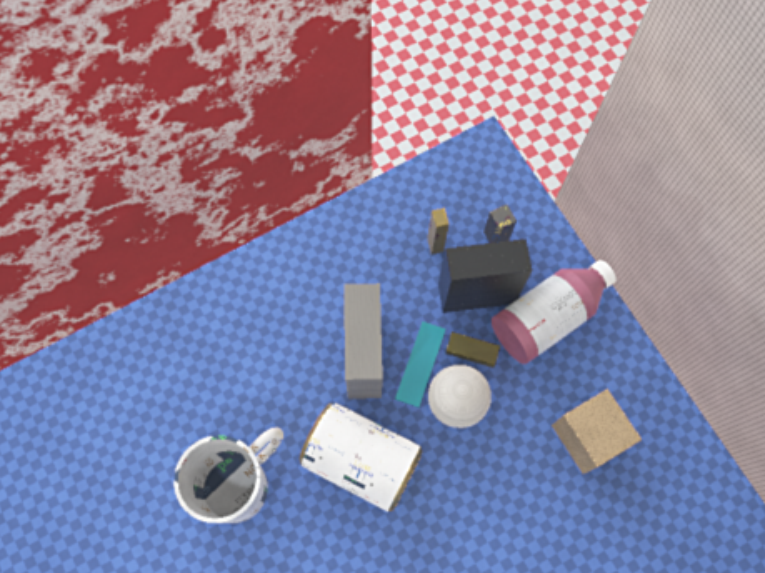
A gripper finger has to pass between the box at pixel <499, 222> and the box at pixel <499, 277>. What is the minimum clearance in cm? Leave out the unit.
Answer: 3.6
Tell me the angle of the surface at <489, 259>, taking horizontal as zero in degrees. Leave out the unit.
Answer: 0
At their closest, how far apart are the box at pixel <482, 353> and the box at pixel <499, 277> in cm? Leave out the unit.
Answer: 2.6
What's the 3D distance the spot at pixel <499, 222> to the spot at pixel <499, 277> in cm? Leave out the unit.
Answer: 9.2
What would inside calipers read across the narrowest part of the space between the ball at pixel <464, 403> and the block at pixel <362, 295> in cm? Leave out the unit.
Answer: 5.0
